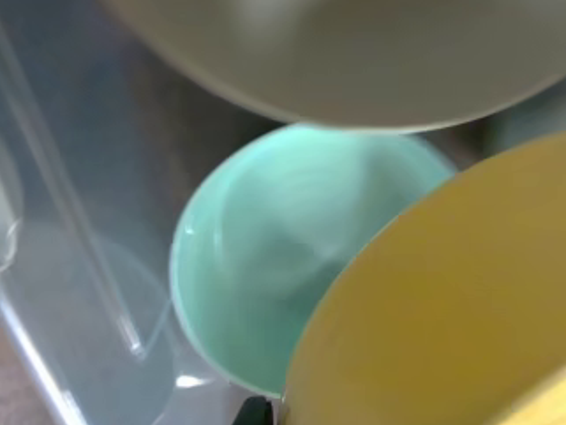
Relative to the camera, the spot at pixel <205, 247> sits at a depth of 0.245 m.
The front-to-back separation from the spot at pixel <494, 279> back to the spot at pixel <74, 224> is 0.200 m.
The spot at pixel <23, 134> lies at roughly 0.251 m from the camera.
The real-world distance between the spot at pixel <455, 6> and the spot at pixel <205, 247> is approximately 0.136 m.
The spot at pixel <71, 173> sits 0.258 m from the camera.
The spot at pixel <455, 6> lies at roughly 0.205 m from the camera.
